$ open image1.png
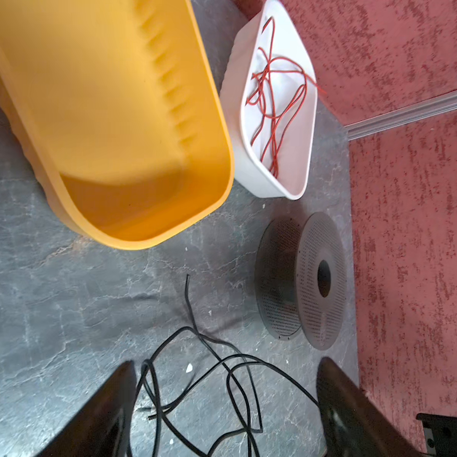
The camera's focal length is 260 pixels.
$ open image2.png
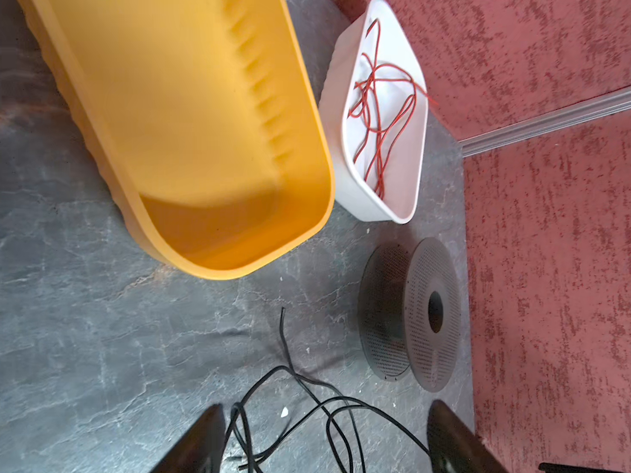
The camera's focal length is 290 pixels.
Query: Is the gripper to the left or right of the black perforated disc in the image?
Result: Left
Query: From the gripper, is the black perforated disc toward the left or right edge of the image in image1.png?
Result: Right
